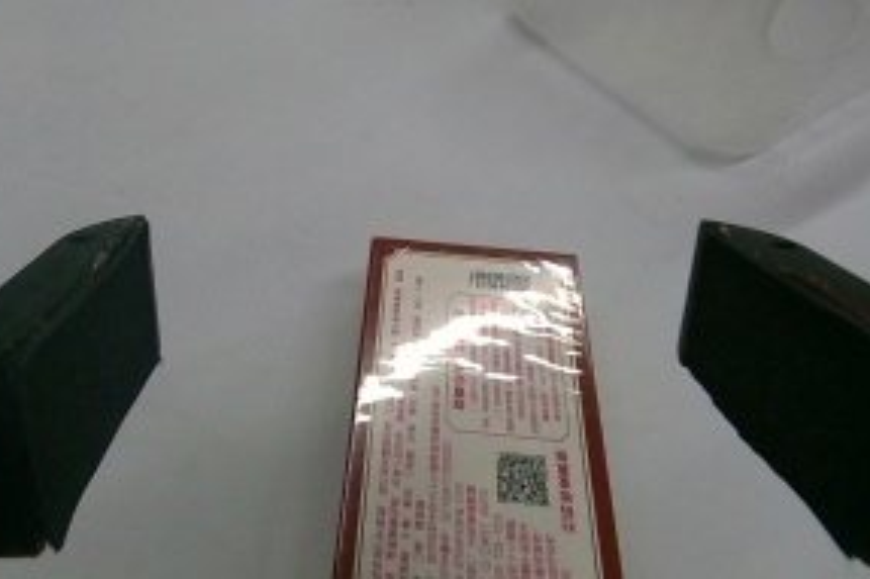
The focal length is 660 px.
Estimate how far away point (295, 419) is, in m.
0.179
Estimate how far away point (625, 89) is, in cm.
26.0
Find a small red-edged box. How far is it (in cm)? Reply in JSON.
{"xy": [477, 501], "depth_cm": 14.0}
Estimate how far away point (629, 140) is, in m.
0.254
